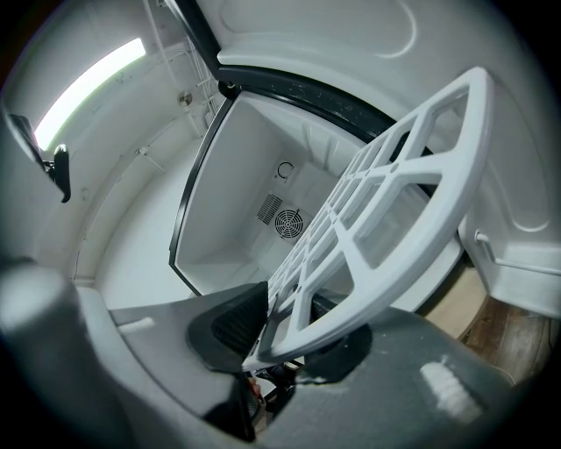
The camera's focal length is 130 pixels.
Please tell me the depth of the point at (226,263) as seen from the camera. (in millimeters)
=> 344 mm
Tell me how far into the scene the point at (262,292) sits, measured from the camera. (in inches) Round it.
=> 4 in
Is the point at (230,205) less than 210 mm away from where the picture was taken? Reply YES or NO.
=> NO
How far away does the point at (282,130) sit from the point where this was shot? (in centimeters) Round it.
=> 21 cm
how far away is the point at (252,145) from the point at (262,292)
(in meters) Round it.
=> 0.25 m
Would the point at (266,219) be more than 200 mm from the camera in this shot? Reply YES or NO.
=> YES
